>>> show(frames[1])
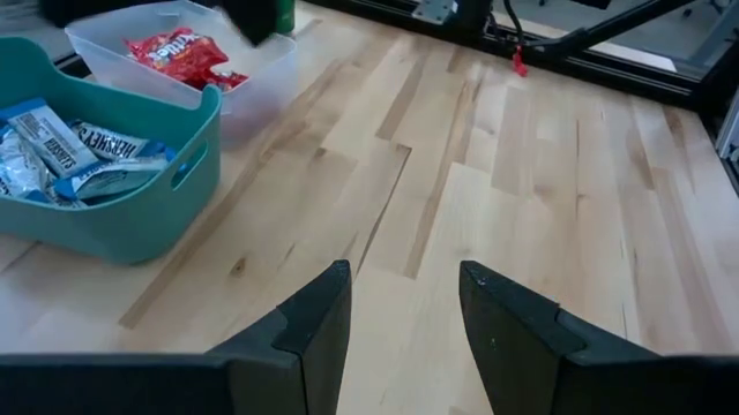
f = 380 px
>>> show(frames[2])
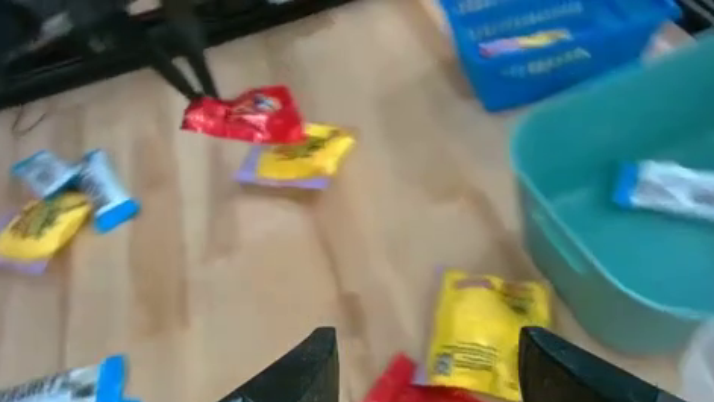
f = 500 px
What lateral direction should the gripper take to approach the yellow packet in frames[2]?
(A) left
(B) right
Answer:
(B)
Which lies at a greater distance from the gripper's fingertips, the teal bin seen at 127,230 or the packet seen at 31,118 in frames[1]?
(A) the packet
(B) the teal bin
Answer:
(A)
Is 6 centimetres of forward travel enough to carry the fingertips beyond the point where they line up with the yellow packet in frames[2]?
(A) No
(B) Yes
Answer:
(A)
